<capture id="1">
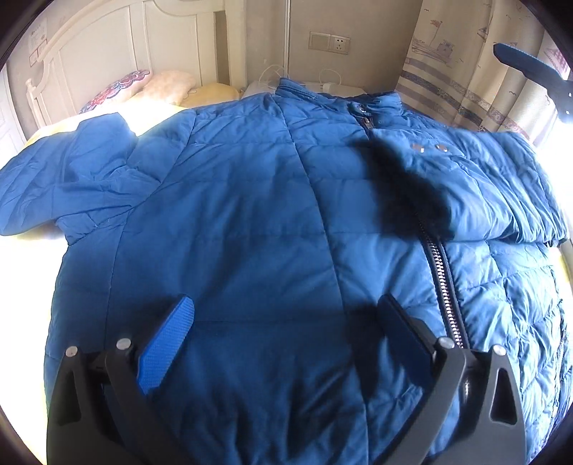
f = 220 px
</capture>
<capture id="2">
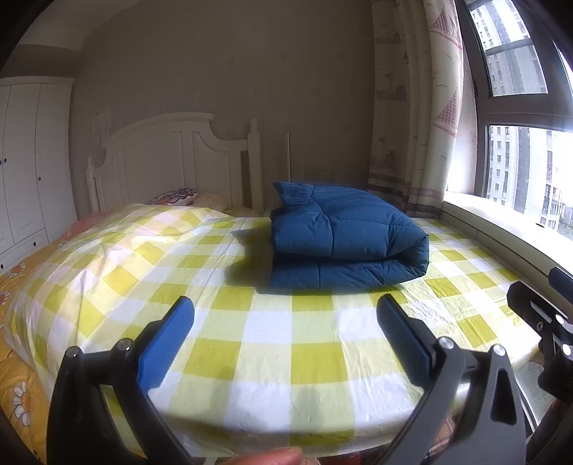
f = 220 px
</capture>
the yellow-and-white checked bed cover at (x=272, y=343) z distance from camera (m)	0.254
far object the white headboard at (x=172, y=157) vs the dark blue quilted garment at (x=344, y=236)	white headboard
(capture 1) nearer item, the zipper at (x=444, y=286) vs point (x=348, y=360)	point (x=348, y=360)
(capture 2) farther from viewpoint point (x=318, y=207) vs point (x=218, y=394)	point (x=318, y=207)
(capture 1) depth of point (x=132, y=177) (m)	0.144
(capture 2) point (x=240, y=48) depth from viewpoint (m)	1.011
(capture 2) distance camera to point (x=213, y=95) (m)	1.149
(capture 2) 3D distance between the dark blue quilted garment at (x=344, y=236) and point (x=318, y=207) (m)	0.099
